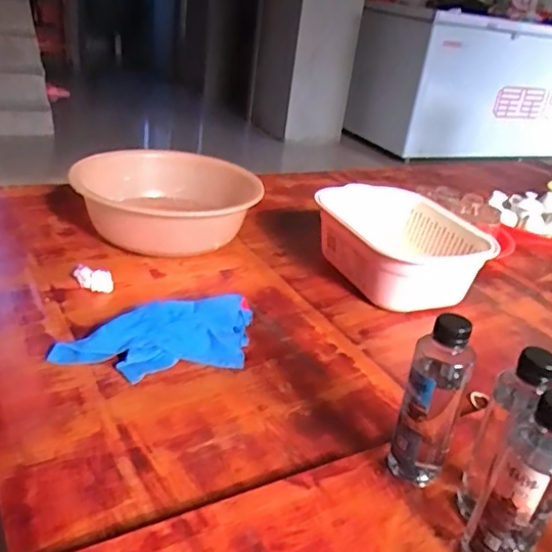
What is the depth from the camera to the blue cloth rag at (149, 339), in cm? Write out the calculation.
Edge pixels: (47, 354), (249, 324)
Physical size parallel to the image plane ≈ 26.1 cm
Size in pixels = √((249 − 47)² + (354 − 324)²) = 204 px
Focal length ≈ 580 px
Depth = focal length × physical size ÷ size in pixels = 580 × 26.1 ÷ 204 = 74.2 cm
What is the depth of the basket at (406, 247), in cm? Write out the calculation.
Edge pixels: (313, 197), (468, 291)
Physical size parallel to the image plane ≈ 30.7 cm
Size in pixels = √((468 − 313)² + (291 − 197)²) = 181 px
Depth = focal length × physical size ÷ size in pixels = 580 × 30.7 ÷ 181 = 98.4 cm
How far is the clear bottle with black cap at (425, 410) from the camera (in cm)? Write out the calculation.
Edge pixels: (457, 314), (409, 481)
Physical size parallel to the image plane ≈ 16.6 cm
Size in pixels = √((457 − 409)² + (481 − 314)²) = 174 px
Depth = focal length × physical size ÷ size in pixels = 580 × 16.6 ÷ 174 = 55.3 cm
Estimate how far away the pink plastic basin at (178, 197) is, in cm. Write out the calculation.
Edge pixels: (70, 186), (263, 186)
Physical size parallel to the image plane ≈ 35.1 cm
Size in pixels = 263 − 70 = 193 px
Depth = focal length × physical size ÷ size in pixels = 580 × 35.1 ÷ 193 = 105.5 cm
